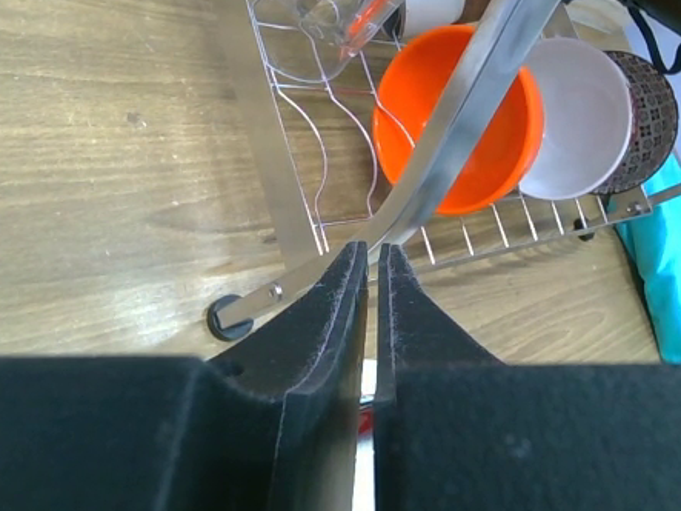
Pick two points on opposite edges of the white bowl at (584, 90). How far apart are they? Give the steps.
Real span: about 10.3 cm
Opposite edges: (574, 196), (582, 42)
Apparent span = sqrt((582 - 574)^2 + (196 - 42)^2) = 154 px
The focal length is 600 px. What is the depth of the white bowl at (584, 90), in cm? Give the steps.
Distance from the camera = focal length * real span / apparent span = 600 * 10.3 / 154 = 40.1 cm
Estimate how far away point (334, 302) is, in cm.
10.4
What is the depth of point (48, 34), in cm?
30.8
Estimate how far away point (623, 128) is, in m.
0.39
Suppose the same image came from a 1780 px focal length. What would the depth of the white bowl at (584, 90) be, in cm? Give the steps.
Distance from the camera = focal length * real span / apparent span = 1780 * 10.3 / 154 = 119.1 cm
